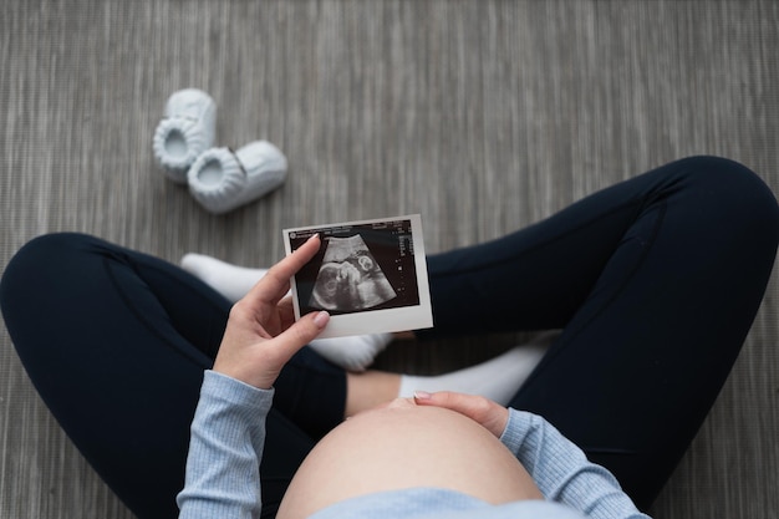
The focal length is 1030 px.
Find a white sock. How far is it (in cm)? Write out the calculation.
Location: (248, 278)
Edge pixels: (186, 255), (372, 360)
Size in the image = sqrt((372 - 186)^2 + (360 - 255)^2) = 214 px
Real size ≈ 19.9 cm
Depth = focal length * real size / size in the image = 1030 * 19.9 / 214 = 95.8 cm
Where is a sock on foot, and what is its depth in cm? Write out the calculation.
Location: (483, 376)
Edge pixels: (398, 393), (545, 352)
Size in the image = sqrt((545 - 398)^2 + (393 - 352)^2) = 153 px
Real size ≈ 13.9 cm
Depth = focal length * real size / size in the image = 1030 * 13.9 / 153 = 93.6 cm
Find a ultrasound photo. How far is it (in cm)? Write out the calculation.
Location: (365, 275)
Edge pixels: (288, 252), (427, 284)
Size in the image = sqrt((427 - 288)^2 + (284 - 252)^2) = 143 px
Real size ≈ 11.0 cm
Depth = focal length * real size / size in the image = 1030 * 11.0 / 143 = 79.2 cm
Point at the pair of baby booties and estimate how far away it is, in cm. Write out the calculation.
Location: (209, 162)
Edge pixels: (162, 118), (264, 194)
Size in the image = sqrt((264 - 162)^2 + (194 - 118)^2) = 127 px
Real size ≈ 12.4 cm
Depth = focal length * real size / size in the image = 1030 * 12.4 / 127 = 100.6 cm
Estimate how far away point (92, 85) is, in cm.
104.6
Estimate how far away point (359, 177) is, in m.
1.029
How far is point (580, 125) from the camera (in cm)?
104.1
